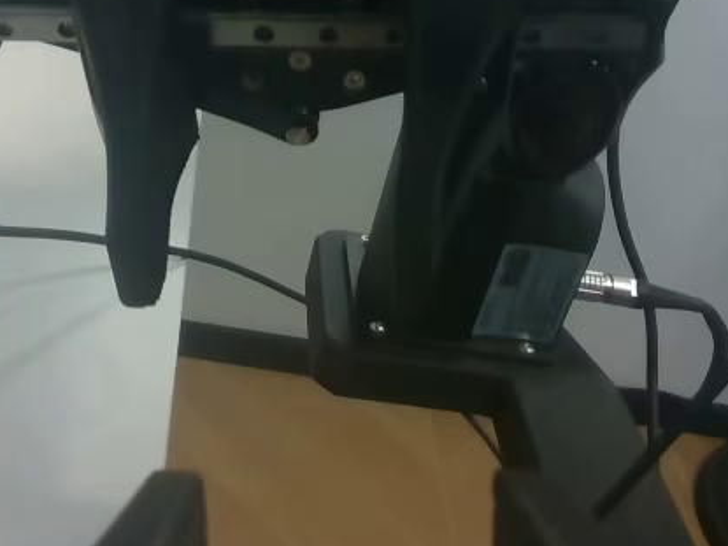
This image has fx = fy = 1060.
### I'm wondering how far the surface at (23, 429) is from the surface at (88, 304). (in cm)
About 7 centimetres.

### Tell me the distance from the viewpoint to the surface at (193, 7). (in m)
Estimated at 0.18 metres.

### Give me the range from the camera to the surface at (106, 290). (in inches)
It's roughly 19 inches from the lens.

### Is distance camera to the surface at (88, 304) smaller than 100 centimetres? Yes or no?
yes

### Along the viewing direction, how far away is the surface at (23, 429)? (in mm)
Depth: 403 millimetres.

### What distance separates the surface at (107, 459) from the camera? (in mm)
405 millimetres from the camera.

